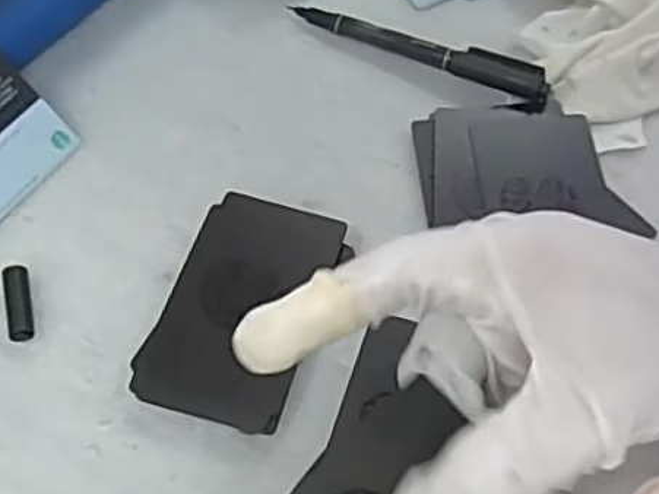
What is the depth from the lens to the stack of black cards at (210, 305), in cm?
34.0
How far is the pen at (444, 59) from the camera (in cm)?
41.3
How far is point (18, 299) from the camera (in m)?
0.339
